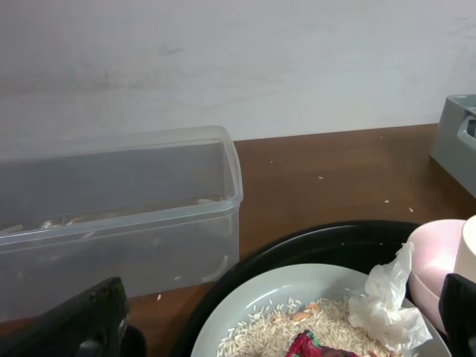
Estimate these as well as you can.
Is the horizontal gap from the white tissue located at (392,323) to the right edge bigger than half the image width?
no
Could the gripper sweep through the whole left half of the photo and hit the white tissue located at (392,323)?
no
